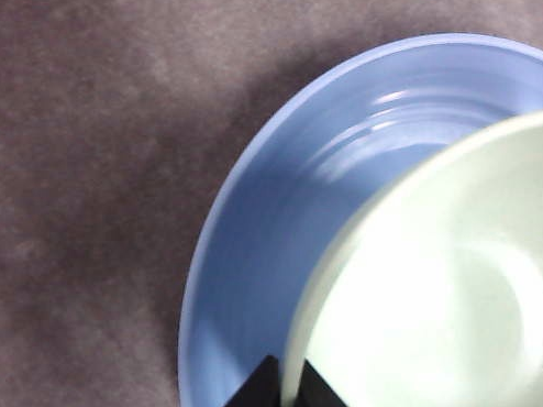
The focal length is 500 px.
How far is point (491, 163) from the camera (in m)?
0.12
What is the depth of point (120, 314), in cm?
15.5
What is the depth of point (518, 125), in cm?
10.0
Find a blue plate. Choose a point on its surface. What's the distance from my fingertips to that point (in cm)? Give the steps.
Where the fingertips would meet: at (290, 370), depth ≈ 12.3 cm
Blue plate: at (408, 96), depth ≈ 16.6 cm
Forward = object depth - fingertip depth = 16.6 - 12.3 = 4.3 cm
Right of the fingertips ≈ 3.9 cm
Down from the fingertips ≈ -8.1 cm
Total distance = √(forward² + right² + down²) = √(4.3² + 3.9² + (-8.1)²) = 10.0 cm
